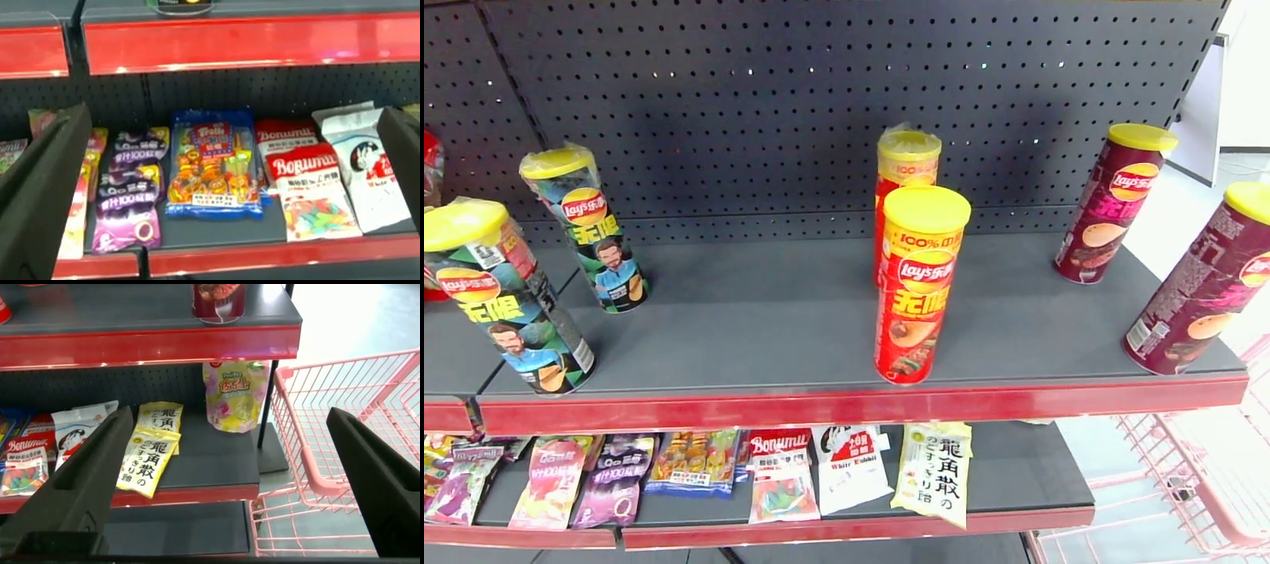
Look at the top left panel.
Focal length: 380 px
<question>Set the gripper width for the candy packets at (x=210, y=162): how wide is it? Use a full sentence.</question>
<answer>In reality, the candy packets at (x=210, y=162) is 6.0 in wide.</answer>
